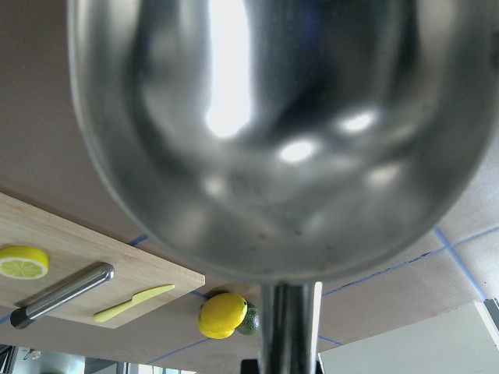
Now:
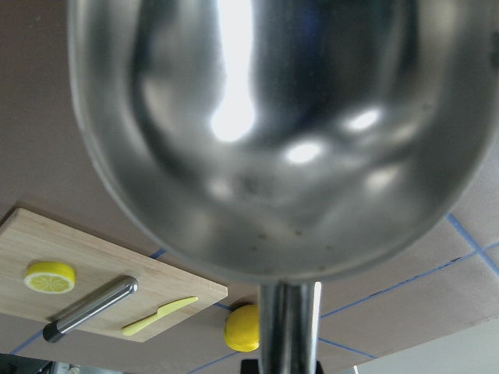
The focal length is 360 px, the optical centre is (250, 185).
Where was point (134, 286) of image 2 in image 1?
[111, 273]
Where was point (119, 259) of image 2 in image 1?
[96, 245]
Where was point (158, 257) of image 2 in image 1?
[137, 244]
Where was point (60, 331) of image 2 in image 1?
[29, 317]
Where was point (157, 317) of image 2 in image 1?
[132, 304]
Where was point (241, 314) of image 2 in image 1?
[216, 302]
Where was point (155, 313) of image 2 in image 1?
[130, 300]
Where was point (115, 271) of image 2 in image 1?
[90, 257]
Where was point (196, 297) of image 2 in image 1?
[172, 285]
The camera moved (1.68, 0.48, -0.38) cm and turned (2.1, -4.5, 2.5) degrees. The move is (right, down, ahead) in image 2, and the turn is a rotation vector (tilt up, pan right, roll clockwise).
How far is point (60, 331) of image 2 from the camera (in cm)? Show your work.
Match in image 1: (29, 317)
Lens distortion: small
Without the rotation = (29, 317) rotated by (-2.1, 4.5, -2.5) degrees = (69, 335)
Disparity in x = 69 - 60 = 9 px, too small to triangulate
Estimated depth ≈ 55.4 cm
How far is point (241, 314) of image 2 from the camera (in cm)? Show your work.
Match in image 1: (216, 302)
Lens distortion: small
Without the rotation = (216, 302) rotated by (-2.1, 4.5, -2.5) degrees = (250, 317)
Disparity in x = 250 - 241 = 9 px, too small to triangulate
Estimated depth ≈ 63.3 cm
